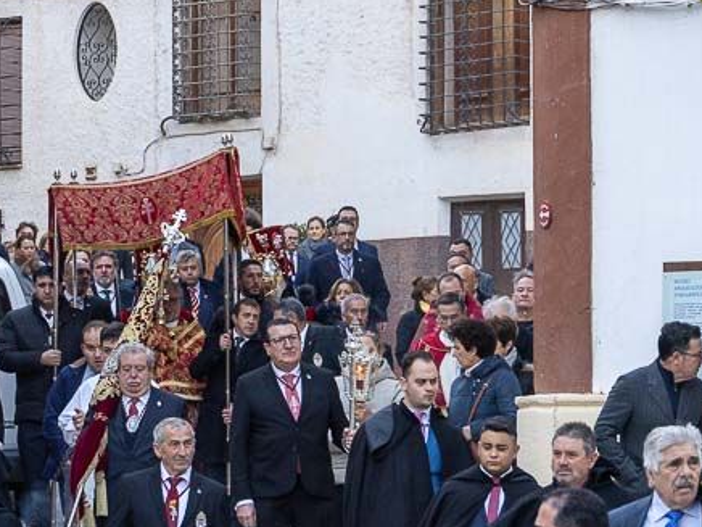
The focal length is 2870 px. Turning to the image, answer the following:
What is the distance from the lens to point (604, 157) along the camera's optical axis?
17.8 meters

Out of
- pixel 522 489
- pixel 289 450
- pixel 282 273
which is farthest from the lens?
pixel 282 273

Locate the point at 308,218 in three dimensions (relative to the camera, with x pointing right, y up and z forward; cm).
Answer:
(-43, 46, 2902)

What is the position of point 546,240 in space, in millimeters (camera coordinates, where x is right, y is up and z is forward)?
(1225, 140, 18099)

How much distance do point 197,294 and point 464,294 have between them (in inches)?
71.6

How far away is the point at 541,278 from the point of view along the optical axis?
18.2 meters

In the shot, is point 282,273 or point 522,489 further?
point 282,273

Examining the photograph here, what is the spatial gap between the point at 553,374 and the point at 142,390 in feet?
10.1

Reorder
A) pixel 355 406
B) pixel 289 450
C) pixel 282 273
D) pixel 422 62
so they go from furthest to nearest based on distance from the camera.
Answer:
pixel 422 62 > pixel 282 273 > pixel 355 406 > pixel 289 450

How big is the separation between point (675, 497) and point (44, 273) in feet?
39.6

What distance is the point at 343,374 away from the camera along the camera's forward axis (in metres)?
19.5

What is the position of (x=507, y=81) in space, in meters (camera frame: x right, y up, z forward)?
(1.54, 1.78, 28.33)

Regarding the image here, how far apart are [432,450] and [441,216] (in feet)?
44.9

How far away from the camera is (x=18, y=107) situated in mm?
32501

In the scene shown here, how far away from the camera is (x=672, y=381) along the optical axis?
14.6m

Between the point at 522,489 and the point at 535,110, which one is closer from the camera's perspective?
the point at 522,489

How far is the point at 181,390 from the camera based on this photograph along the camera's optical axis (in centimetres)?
1839

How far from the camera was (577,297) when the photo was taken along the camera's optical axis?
18.0 meters

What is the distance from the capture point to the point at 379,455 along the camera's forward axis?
15.2m

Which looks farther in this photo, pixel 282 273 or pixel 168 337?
pixel 282 273

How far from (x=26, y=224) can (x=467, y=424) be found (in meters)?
12.4

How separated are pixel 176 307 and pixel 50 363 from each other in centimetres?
96

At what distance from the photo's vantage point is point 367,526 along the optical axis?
50.1 feet
